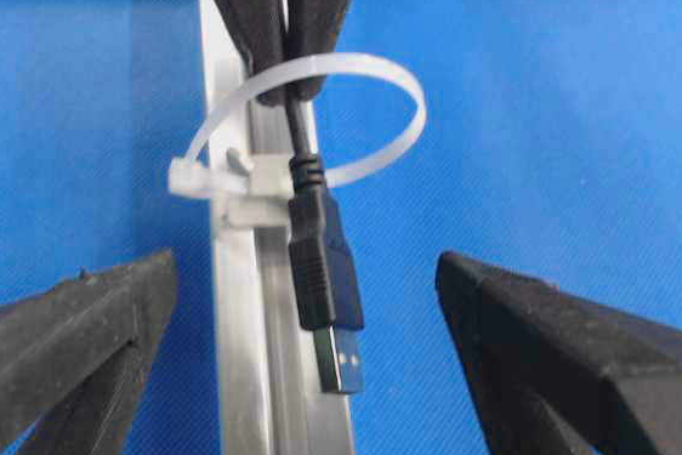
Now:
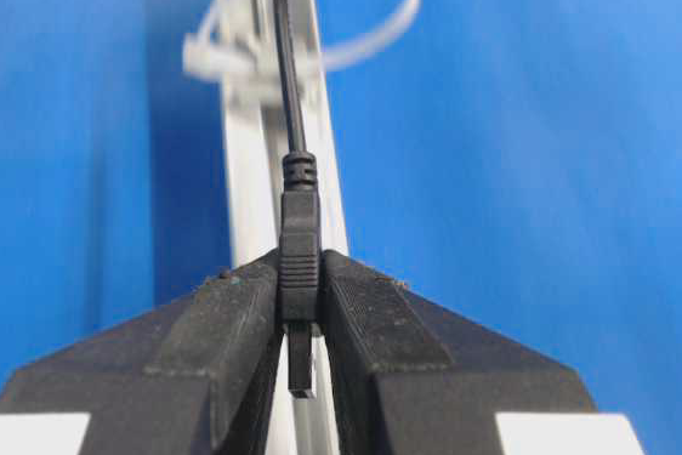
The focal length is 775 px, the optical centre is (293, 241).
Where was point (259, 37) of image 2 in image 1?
[253, 154]
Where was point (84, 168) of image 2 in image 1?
hidden
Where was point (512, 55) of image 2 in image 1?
[525, 159]
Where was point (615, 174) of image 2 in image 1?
[639, 291]
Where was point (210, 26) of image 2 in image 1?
[200, 144]
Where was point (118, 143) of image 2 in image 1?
[100, 257]
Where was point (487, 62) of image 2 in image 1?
[498, 167]
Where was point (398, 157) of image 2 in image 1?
[403, 272]
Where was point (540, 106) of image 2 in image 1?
[556, 215]
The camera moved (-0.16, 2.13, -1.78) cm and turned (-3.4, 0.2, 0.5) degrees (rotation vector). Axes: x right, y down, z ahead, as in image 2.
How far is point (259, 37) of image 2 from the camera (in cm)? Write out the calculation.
In image 1: (253, 154)
Lens distortion: small
With the camera's turn undone = (253, 154) rotated by (3.4, -0.2, -0.5) degrees = (249, 107)
Shift in y = 107 - 37 = 70 px
Pixels from centre = 107 - 241 = -134 px
Depth = (focal length * move down - pixels from centre * move ahead) / shift = (775 * 2.13 - (-134) * (-1.78)) / 70 = (1650.75 - 238.52) / 70 = 1412.23 / 70 = 20.2 cm
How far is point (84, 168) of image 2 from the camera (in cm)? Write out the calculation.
In image 1: hidden, so can't triangulate
Depth by eye ~ 22.8 cm
